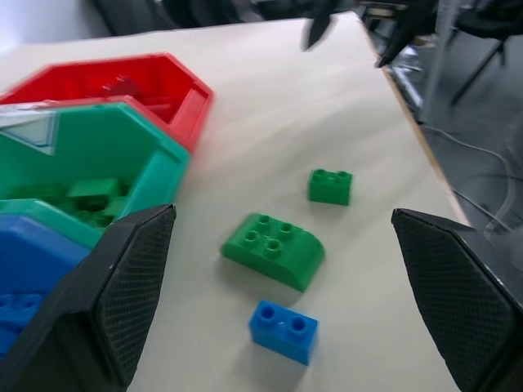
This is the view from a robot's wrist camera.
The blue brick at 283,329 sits 15.5 cm from the camera.
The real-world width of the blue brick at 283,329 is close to 3.2 cm.
